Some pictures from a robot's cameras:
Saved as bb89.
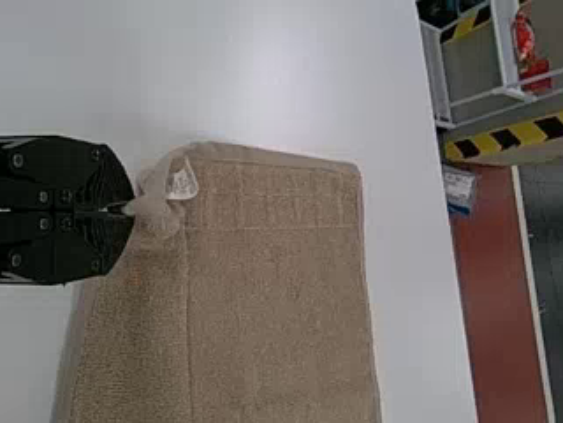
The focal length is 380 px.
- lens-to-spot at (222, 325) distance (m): 0.296
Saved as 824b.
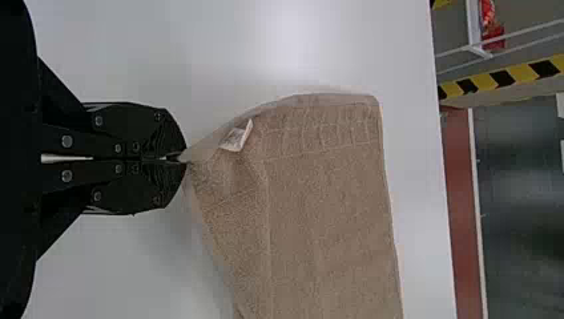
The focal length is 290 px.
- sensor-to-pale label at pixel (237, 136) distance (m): 0.269
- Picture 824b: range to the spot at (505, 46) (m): 1.645
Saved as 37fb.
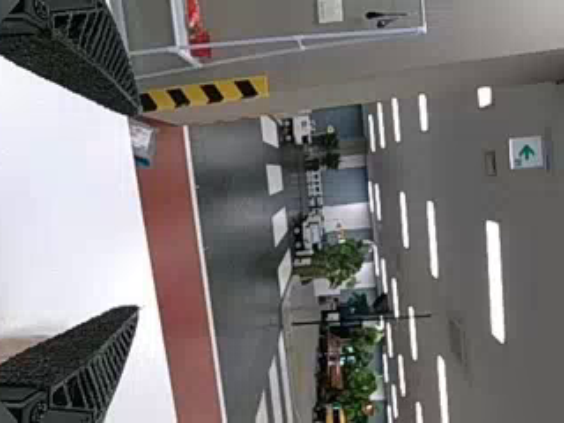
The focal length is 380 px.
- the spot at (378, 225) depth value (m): 8.879
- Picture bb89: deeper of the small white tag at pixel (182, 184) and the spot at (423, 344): spot at (423, 344)
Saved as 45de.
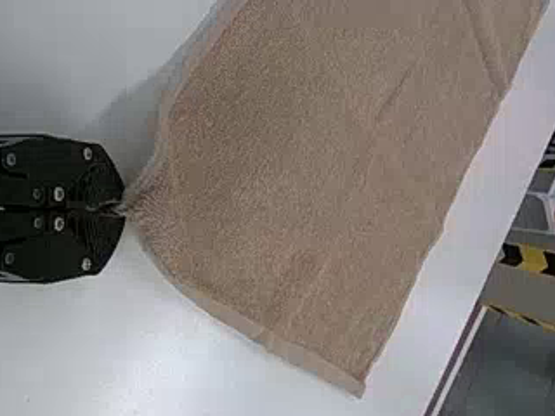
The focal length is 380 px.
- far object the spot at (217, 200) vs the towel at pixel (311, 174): towel at pixel (311, 174)
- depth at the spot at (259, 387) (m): 0.292
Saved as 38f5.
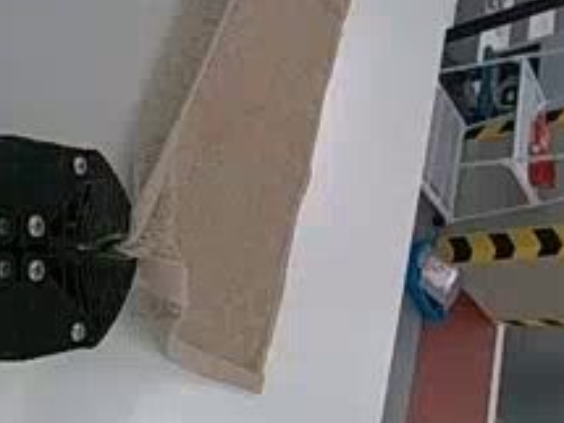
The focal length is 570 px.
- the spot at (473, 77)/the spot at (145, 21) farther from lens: spot at (473, 77)
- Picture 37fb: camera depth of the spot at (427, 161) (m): 6.239
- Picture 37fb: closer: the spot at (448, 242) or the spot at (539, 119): spot at (539, 119)
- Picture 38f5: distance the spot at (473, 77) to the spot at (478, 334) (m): 1.355
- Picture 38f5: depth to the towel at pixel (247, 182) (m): 0.456
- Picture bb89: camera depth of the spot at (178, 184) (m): 0.275
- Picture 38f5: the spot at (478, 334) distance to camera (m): 2.841
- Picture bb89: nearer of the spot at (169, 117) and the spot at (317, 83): spot at (169, 117)
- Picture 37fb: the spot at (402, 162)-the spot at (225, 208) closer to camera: spot at (225, 208)
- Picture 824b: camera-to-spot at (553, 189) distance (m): 4.286
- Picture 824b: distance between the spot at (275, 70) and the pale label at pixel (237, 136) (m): 0.098
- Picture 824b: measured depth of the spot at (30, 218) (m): 0.095
